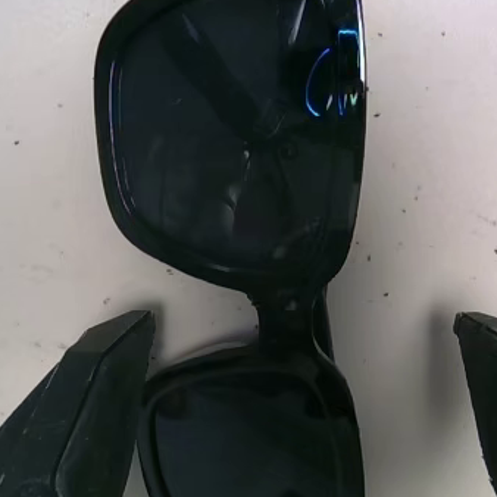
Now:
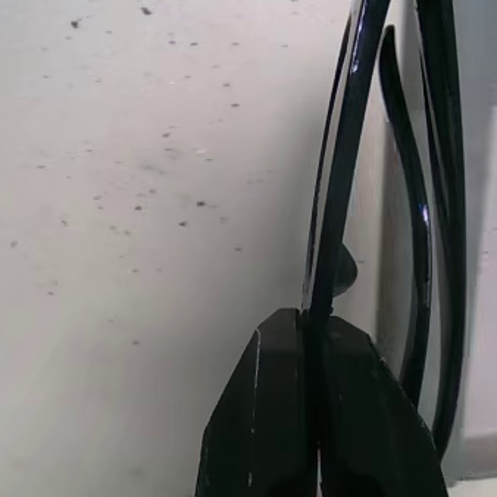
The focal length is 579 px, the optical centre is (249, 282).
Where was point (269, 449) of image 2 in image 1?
on the gripper
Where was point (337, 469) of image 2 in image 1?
on the gripper
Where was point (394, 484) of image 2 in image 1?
on the gripper
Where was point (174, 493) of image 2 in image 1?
out of view
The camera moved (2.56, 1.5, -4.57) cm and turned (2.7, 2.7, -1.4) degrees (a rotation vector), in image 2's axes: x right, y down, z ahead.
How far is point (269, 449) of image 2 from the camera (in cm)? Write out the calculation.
Match in image 1: it moves with the camera, so can't triangulate
Depth by eye ≈ 8.5 cm
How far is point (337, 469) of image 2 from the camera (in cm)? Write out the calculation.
Match in image 1: it moves with the camera, so can't triangulate
Depth by eye ≈ 8.2 cm
